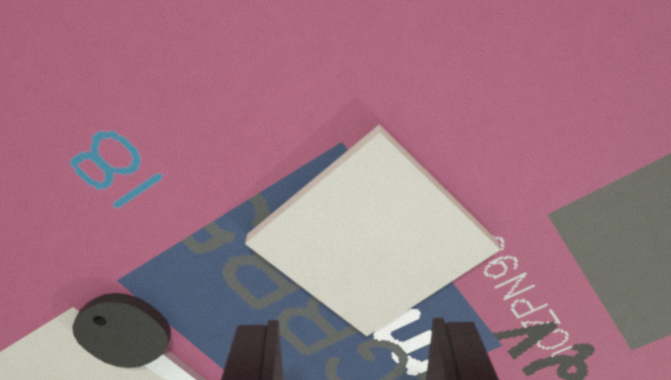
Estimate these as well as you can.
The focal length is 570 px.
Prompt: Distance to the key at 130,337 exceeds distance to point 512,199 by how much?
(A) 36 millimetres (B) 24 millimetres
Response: B

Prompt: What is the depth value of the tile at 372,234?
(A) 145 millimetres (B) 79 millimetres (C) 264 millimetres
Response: A

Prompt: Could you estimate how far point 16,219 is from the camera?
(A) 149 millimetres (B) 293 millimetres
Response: A

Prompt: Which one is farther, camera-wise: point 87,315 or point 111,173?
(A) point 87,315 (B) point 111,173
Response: A

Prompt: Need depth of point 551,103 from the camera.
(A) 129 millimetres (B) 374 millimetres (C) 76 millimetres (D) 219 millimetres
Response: A

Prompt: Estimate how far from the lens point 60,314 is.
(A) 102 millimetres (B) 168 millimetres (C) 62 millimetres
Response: B

